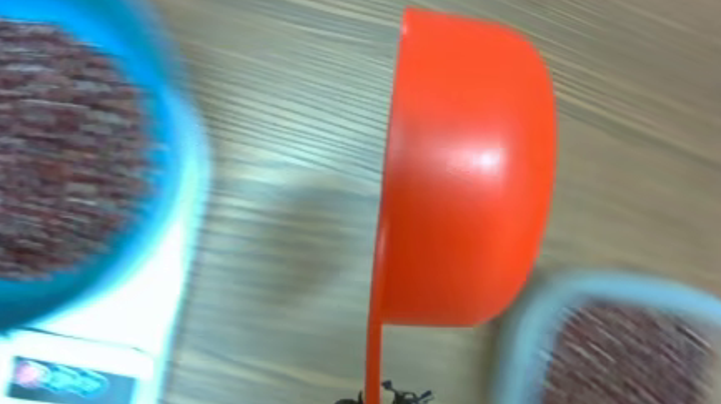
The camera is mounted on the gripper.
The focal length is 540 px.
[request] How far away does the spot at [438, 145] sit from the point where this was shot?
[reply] Looks like 9.3 cm.
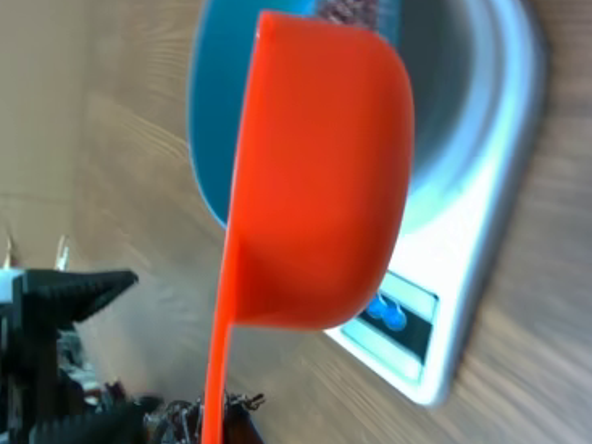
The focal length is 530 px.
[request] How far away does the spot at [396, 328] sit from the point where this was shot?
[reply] Looks like 29.2 cm.
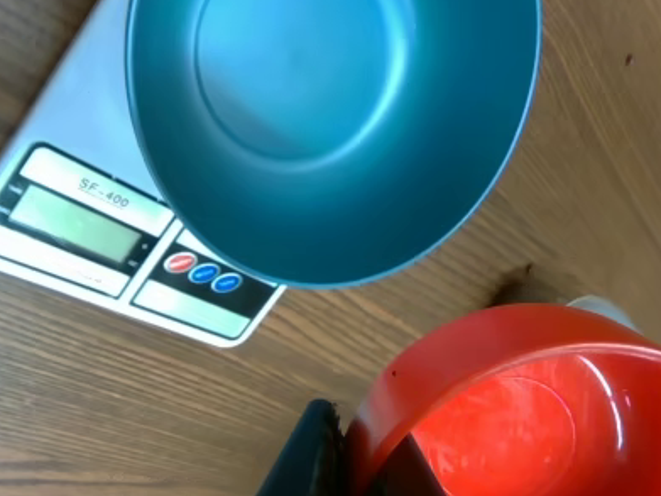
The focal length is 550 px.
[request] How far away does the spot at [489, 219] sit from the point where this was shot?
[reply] Looks like 40.4 cm.
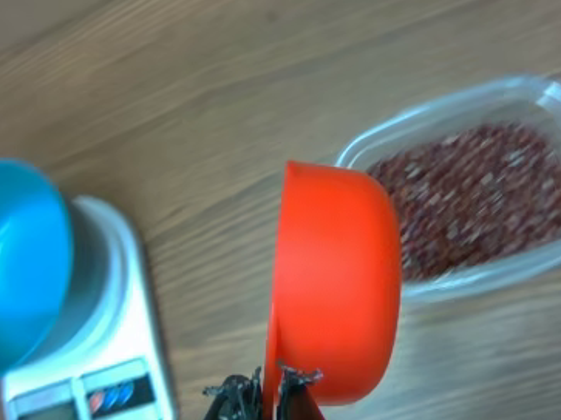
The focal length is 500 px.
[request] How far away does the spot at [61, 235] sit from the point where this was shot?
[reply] Looks like 42.9 cm.
